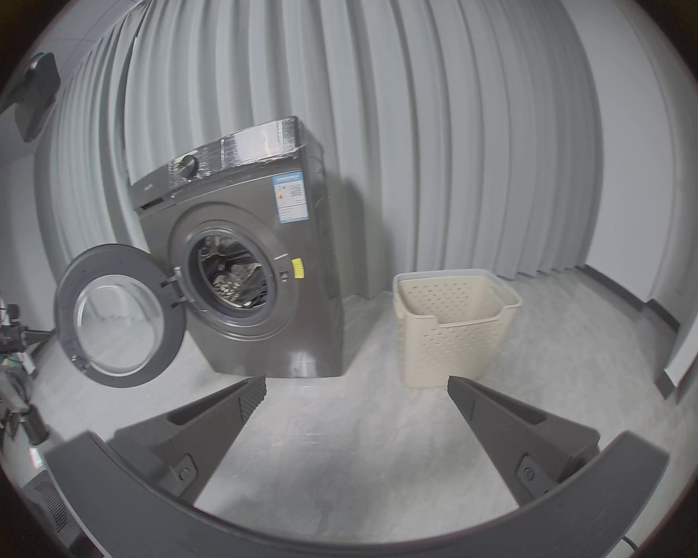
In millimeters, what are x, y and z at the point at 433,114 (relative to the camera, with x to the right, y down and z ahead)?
(410, -805, 727)

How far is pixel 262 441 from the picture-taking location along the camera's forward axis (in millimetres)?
492

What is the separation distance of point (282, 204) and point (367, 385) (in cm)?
66.6

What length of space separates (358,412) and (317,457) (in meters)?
0.198

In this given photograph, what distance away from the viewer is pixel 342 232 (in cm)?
102.7

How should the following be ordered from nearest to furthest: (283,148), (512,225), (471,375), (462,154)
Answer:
(283,148) < (471,375) < (462,154) < (512,225)

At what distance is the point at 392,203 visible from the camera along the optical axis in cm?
98.1

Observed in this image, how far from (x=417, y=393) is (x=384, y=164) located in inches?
40.71

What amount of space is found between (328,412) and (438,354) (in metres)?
0.417

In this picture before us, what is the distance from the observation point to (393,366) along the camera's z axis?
0.740 meters

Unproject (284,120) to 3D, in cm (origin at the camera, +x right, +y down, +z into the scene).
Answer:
(-14.1, -34.4, 34.1)

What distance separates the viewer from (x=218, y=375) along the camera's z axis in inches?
29.26

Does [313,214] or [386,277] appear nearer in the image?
[313,214]

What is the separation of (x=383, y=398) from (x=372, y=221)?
817 millimetres

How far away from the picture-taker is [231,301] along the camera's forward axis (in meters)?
0.657

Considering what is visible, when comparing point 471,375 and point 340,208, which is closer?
point 471,375

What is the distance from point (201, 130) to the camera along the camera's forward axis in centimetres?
70.5

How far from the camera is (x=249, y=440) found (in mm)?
491

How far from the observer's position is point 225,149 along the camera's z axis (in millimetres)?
359

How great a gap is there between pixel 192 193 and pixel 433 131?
1034mm

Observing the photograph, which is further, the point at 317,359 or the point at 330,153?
the point at 330,153

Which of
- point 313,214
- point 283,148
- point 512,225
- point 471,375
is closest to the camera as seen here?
point 283,148

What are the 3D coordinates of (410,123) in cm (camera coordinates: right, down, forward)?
(28.8, -73.7, 74.8)
